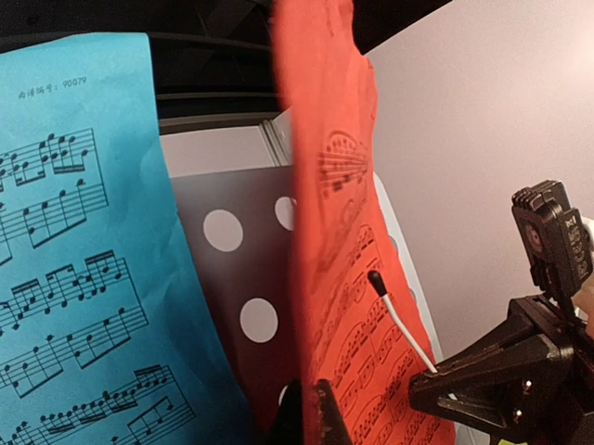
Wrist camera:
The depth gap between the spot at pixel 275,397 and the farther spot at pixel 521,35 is 25.5 centimetres.
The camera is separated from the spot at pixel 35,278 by 6.6 centimetres.
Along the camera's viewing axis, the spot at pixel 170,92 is 226.4 centimetres out.
